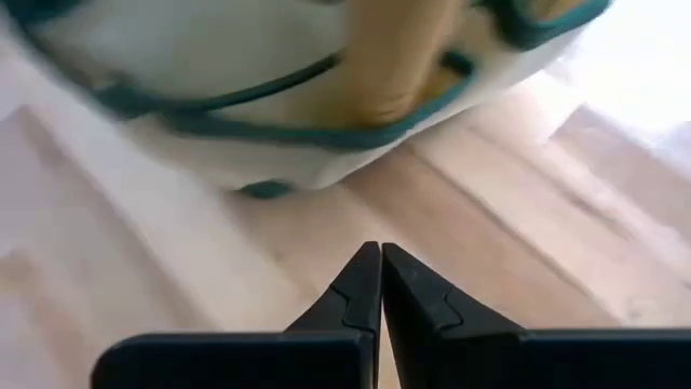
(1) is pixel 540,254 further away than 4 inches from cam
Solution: yes
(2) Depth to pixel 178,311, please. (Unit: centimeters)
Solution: roughly 16.6 centimeters
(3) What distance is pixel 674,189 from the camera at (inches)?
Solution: roughly 7.2 inches
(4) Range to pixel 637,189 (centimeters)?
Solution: roughly 18.3 centimeters
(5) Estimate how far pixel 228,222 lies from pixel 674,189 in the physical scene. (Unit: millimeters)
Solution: roughly 234 millimeters
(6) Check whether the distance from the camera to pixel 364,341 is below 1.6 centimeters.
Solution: no
